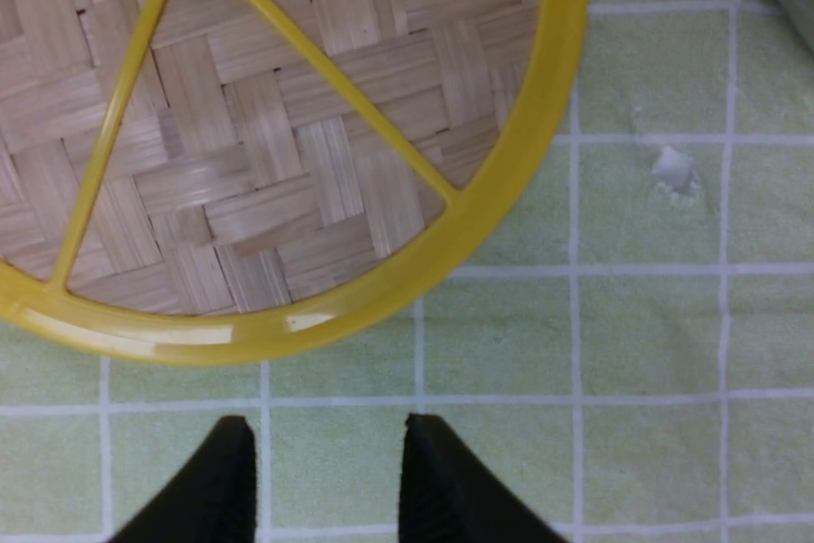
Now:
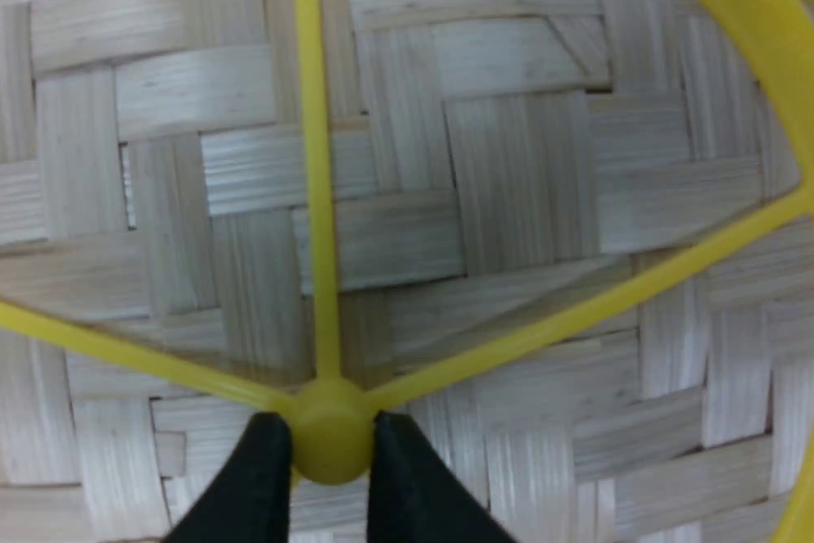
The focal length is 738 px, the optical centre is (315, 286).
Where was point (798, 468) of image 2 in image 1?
out of view
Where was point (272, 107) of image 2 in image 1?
out of view
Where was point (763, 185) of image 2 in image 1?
out of view
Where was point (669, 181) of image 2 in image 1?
out of view
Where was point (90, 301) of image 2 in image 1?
out of view
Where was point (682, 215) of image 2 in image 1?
out of view
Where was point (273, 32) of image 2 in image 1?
out of view
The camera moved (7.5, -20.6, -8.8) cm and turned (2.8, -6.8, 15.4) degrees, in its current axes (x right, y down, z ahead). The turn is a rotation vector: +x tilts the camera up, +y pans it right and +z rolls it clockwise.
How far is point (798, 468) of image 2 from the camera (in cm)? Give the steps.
In image 1: out of view, so can't triangulate
Depth: about 14.3 cm
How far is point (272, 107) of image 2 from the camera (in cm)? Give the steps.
In image 1: out of view, so can't triangulate
Depth: about 12.7 cm
